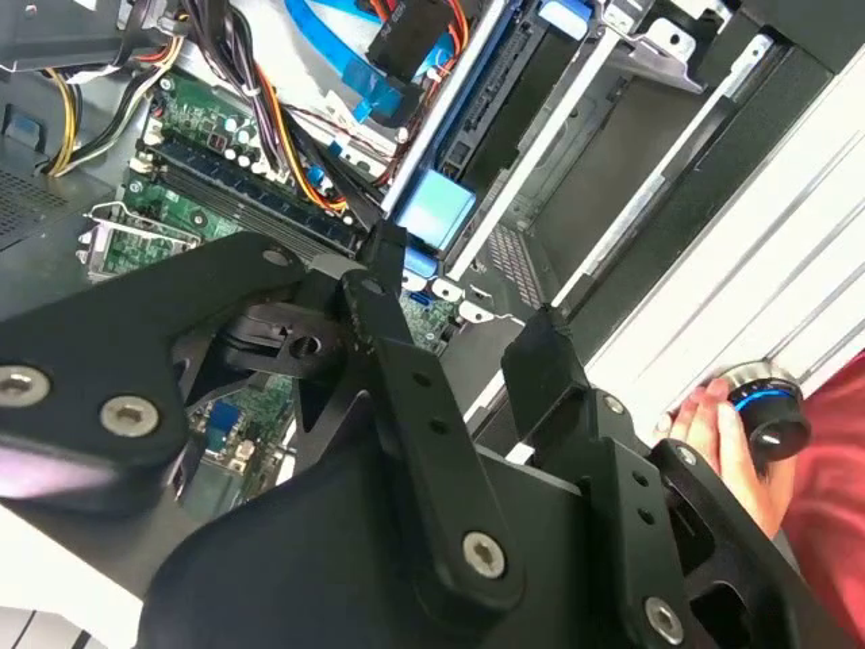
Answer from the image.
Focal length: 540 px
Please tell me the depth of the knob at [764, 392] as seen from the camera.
The camera is 412mm from the knob at [764, 392].
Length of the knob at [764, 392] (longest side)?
I make the knob at [764, 392] about 74mm.
